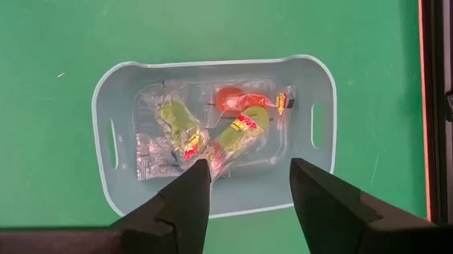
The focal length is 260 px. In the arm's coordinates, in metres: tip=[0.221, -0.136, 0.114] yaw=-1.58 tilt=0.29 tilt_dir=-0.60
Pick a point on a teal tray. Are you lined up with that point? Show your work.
Teal tray: pixel (120, 91)
Going straight down, the gripper lands at: (217, 141)
Error right in the image: about -0.066 m
Error up in the image: about 0.037 m
Image right, in the arm's axes = (cos(yaw), sin(yaw)) = (cos(-1.58), sin(-1.58)) = (-0.009, -1.000)
Image up, in the arm's axes = (-sin(yaw), cos(yaw)) = (1.000, -0.009)
Move = error right * image right + error up * image up = -0.066 * (-0.009, -1.000) + 0.037 * (1.000, -0.009) = (0.038, 0.066) m
Target = tip + move = (0.221, -0.136) + (0.038, 0.066) = (0.259, -0.070) m
Length of the move = sqrt(0.038^2 + 0.066^2) = 0.076 m
Lined up (within 0.02 m)? 0.076 >= 0.02, so no
